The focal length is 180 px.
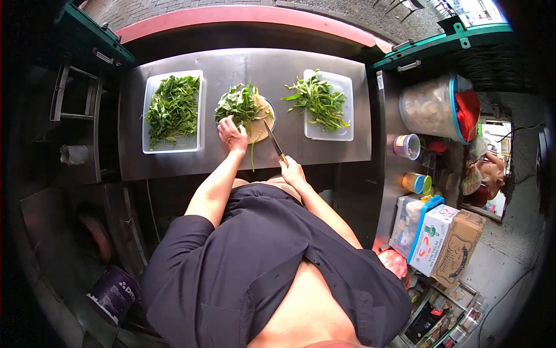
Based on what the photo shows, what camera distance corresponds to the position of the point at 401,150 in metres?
0.856

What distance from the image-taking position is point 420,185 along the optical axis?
87.4 centimetres

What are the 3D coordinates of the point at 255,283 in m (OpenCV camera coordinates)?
(-0.027, 0.121, 0.169)

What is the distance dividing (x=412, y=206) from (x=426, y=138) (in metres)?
0.477

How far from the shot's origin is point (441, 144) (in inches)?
31.44

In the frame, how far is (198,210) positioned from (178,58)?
2.344ft

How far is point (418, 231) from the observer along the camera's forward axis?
793mm

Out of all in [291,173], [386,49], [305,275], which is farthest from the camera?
[386,49]

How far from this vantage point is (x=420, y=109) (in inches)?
27.74

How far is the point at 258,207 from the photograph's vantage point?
1.382ft

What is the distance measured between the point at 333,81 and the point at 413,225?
3.270 feet

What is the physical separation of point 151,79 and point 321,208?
916 mm

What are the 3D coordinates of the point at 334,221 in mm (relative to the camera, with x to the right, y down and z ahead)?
(165, 147, 509)

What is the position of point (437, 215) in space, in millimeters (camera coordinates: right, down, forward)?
(879, 236, 679)

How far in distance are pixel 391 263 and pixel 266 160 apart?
3.598 ft

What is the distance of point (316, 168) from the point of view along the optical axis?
5.805 ft

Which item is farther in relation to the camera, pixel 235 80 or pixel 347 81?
pixel 347 81

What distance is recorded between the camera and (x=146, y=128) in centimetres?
60.1

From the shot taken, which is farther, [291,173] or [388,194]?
[388,194]

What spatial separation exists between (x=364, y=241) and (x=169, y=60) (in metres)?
1.601

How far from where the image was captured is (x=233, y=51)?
678 mm

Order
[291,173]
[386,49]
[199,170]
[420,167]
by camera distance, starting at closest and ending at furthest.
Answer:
1. [291,173]
2. [199,170]
3. [386,49]
4. [420,167]
